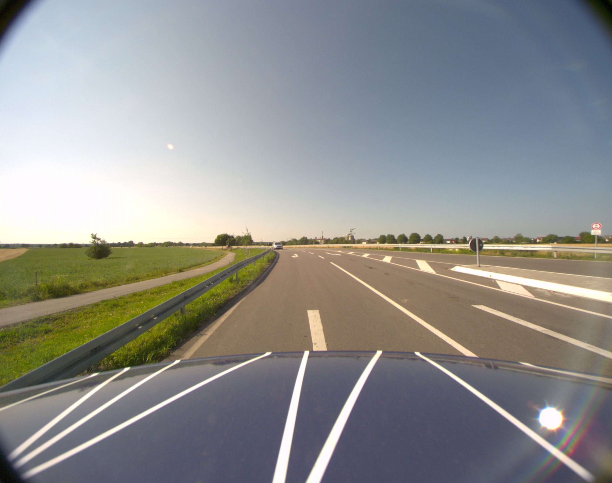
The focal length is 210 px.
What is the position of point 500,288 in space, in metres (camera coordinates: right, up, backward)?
(5.95, -1.36, -6.62)

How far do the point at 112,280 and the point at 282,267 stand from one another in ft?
39.8

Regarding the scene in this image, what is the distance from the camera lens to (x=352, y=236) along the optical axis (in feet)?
153

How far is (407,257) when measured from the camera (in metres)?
16.5

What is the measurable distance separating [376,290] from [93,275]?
906 inches

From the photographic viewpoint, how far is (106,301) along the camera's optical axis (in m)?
9.60

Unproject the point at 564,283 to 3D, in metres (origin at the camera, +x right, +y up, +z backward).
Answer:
(7.56, -1.17, -6.31)

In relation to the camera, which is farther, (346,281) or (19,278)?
(19,278)

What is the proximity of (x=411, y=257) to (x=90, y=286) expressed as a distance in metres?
21.5

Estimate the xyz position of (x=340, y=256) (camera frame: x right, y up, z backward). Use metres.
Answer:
(3.09, -1.12, -20.08)

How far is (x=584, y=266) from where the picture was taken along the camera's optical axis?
9.81 m

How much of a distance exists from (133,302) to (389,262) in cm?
1393

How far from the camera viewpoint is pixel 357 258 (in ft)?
56.7

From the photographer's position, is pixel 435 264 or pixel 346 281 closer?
pixel 346 281

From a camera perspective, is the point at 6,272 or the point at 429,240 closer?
the point at 6,272

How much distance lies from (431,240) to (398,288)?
4010 centimetres

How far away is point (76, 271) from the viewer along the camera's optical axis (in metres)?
20.3

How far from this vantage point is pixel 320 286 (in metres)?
7.72

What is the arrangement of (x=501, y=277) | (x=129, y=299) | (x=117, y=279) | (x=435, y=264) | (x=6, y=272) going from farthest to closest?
1. (x=6, y=272)
2. (x=117, y=279)
3. (x=435, y=264)
4. (x=129, y=299)
5. (x=501, y=277)

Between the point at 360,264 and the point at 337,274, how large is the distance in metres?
3.93

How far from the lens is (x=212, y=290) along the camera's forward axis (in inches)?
233

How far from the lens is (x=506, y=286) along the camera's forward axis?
22.4 ft

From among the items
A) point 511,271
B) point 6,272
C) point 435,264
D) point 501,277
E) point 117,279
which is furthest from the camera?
point 6,272
